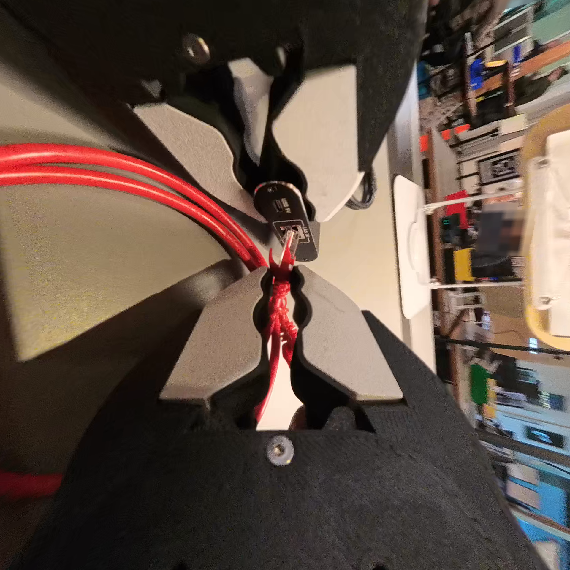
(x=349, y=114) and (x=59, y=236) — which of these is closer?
(x=349, y=114)

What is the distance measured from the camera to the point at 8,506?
8.0 centimetres

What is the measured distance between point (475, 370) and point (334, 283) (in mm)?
2147

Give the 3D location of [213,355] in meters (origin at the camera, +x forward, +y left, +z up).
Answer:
(0.076, 0.023, -0.022)

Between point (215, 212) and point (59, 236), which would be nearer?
point (59, 236)

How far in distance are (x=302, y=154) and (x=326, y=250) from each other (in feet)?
0.470

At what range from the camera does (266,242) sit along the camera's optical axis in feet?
0.555

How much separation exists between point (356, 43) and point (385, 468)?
90 millimetres

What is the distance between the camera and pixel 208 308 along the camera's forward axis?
0.313 ft

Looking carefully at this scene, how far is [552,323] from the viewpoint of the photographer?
13.60 inches

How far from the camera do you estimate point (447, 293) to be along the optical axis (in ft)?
4.791

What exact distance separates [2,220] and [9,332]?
0.126ft

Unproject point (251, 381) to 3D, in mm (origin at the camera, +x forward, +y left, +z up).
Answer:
(69, 10, -28)

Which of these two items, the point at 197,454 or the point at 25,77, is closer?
the point at 197,454

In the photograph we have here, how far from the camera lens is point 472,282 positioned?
1.663m

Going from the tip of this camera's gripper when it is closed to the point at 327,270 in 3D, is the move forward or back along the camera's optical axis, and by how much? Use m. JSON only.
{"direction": "forward", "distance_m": 0.081}

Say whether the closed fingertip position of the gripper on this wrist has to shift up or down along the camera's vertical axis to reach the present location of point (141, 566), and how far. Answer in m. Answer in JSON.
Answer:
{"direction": "down", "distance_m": 0.052}

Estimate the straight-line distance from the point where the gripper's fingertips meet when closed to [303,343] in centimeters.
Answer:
7.1

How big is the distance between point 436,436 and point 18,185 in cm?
15.0

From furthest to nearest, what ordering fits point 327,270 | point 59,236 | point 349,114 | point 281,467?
point 327,270, point 59,236, point 349,114, point 281,467

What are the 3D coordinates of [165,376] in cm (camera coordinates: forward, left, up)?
(6.9, 3.5, -2.7)

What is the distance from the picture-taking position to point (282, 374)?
0.178 m

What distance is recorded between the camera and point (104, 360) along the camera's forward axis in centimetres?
10.0

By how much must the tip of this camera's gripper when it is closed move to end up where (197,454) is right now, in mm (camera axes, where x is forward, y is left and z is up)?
(-95, 17, -43)

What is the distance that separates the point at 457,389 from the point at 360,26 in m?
1.855

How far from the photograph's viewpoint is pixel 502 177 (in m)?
2.108

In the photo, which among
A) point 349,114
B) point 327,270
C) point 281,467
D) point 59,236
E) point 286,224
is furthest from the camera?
point 327,270
